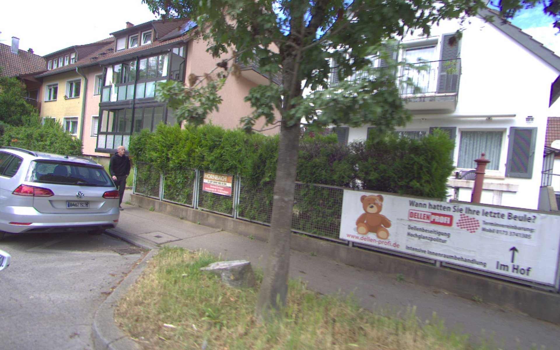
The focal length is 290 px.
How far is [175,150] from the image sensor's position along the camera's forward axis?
7951 mm

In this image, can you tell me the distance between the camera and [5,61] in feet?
113

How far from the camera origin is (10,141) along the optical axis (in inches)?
656

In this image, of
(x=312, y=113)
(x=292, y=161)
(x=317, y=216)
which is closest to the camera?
(x=312, y=113)

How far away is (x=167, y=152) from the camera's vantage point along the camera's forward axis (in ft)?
26.5

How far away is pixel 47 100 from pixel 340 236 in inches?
1169

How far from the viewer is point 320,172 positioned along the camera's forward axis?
567cm

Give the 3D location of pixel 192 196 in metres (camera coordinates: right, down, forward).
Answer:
(-2.40, 0.35, 7.76)

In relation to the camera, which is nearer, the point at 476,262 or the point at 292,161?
the point at 292,161

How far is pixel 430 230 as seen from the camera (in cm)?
460

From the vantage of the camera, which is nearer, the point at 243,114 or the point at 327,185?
the point at 327,185

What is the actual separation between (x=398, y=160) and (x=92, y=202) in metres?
5.25

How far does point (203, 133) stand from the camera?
7136 mm

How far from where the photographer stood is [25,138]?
1547 centimetres

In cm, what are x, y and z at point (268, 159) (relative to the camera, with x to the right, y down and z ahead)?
(-28, -49, 626)

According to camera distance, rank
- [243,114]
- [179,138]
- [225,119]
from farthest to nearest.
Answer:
[243,114] > [225,119] > [179,138]

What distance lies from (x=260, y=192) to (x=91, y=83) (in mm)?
19984

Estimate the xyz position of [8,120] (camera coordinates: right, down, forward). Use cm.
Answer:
(-1896, -416, 1999)

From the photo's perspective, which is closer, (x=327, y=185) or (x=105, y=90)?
(x=327, y=185)

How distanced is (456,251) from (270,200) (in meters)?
3.55

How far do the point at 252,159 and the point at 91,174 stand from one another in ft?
10.4

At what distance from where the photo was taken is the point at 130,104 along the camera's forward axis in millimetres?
15867

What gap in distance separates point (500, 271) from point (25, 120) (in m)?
27.6
